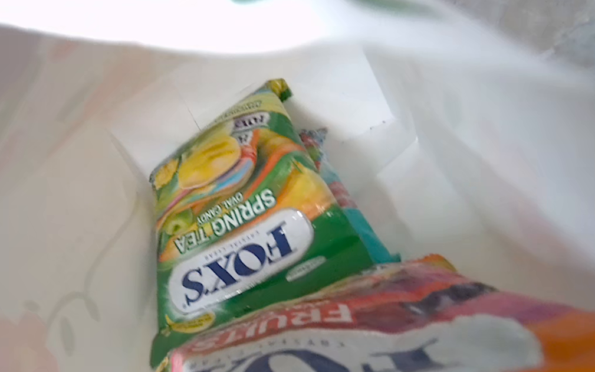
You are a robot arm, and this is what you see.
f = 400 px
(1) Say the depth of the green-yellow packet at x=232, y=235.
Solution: around 22.3 cm
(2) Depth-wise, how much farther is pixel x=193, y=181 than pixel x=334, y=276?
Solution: around 4.6 cm
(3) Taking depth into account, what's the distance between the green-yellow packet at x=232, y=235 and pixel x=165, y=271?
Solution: around 4.9 cm
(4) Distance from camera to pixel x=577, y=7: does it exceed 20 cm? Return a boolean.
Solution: true
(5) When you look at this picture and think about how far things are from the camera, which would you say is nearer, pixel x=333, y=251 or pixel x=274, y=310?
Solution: pixel x=274, y=310
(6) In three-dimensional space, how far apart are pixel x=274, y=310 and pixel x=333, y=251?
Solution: around 8.7 cm
